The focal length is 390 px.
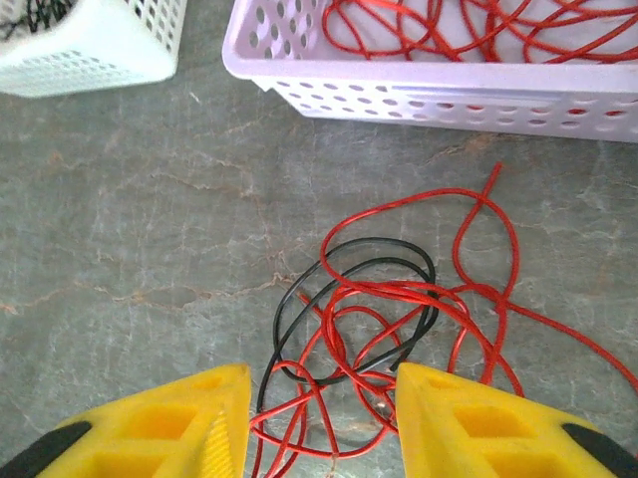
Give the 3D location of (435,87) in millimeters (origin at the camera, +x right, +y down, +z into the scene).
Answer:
(46, -61, 160)

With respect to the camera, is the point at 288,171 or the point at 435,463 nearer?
the point at 435,463

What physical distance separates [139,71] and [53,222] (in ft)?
0.545

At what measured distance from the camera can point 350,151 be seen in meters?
0.258

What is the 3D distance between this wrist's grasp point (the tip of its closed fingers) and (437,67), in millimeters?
131

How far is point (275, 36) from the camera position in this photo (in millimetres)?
234

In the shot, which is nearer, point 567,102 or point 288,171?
point 567,102

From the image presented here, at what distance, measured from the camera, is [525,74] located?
145mm

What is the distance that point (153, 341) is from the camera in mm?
293

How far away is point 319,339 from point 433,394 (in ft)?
0.581

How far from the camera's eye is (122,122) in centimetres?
34.3

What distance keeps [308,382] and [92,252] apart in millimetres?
229

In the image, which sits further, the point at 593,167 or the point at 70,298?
the point at 70,298

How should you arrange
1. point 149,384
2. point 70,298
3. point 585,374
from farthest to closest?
point 70,298
point 149,384
point 585,374

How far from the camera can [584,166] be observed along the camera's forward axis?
0.206 metres

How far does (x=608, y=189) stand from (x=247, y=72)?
0.195 m

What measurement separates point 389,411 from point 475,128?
169 mm

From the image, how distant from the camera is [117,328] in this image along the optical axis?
30.8cm

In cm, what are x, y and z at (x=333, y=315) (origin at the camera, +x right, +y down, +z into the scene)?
(0.6, 4.8, 23.6)

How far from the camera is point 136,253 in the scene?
12.32 inches

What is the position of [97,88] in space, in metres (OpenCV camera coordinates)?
(-0.204, -0.133, 0.348)

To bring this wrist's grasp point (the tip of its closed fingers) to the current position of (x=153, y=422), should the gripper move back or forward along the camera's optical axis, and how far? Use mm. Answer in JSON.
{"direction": "back", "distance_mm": 22}

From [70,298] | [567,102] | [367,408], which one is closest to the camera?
[567,102]

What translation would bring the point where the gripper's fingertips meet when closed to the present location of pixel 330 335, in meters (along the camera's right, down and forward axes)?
(0.004, 0.024, 0.140)

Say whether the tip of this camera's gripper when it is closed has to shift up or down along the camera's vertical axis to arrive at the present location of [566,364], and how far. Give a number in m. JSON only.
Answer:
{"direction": "down", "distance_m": 0.030}

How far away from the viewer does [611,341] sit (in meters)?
0.190

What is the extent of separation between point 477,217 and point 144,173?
261 millimetres
